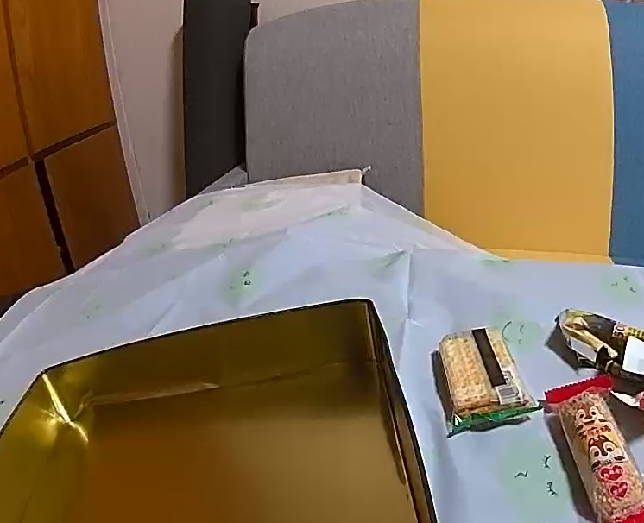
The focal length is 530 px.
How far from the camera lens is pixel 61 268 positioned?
1219 millimetres

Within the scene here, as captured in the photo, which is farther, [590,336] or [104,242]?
[104,242]

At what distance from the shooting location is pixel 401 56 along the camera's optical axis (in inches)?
40.41

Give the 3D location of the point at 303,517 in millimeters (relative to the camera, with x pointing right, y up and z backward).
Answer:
(-13, -140, -273)

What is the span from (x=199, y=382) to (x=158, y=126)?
124.1 cm

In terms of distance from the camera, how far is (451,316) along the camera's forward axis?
1.456 feet

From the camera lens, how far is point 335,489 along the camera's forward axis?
11.34 inches

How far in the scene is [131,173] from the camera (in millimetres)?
1543

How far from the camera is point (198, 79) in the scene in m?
1.22

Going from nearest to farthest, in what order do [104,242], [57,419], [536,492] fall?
[536,492] → [57,419] → [104,242]

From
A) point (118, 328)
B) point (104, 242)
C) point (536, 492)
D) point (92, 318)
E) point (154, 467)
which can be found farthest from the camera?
point (104, 242)

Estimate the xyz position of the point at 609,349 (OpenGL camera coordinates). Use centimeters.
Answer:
(20.3, -5.6, -33.8)

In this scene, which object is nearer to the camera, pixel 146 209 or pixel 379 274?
pixel 379 274

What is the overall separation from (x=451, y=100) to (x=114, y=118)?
96.9cm

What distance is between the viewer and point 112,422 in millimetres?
388

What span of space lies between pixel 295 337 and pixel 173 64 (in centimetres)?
124.6

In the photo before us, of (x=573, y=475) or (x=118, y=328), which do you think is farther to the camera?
(x=118, y=328)

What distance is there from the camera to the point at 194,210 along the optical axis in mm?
938

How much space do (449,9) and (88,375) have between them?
95.2 cm

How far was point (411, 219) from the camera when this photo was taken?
0.89 m

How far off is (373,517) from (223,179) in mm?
977

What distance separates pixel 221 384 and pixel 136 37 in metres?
1.32

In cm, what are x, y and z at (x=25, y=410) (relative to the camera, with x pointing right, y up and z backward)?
(-23.1, -9.6, -35.3)
